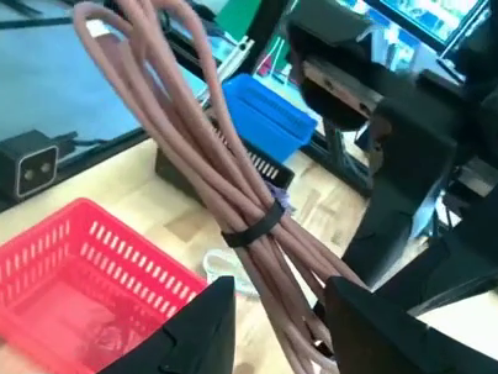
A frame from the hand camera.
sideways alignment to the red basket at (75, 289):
Left: 15.1 centimeters
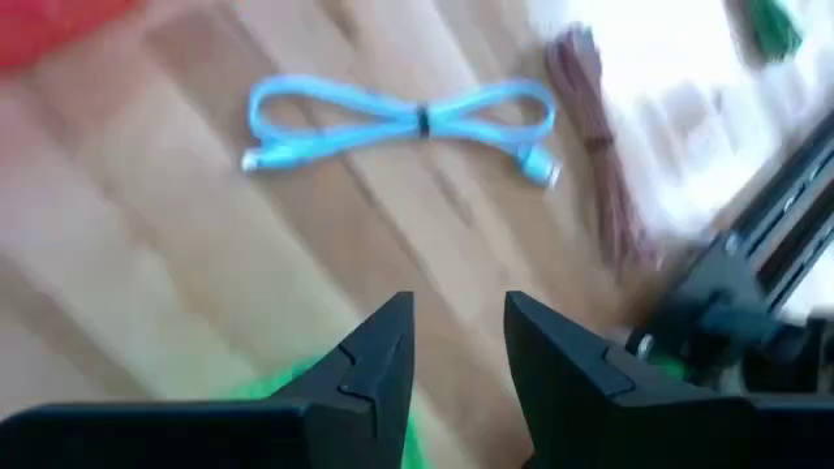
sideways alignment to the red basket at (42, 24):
Left: 15.9 centimeters
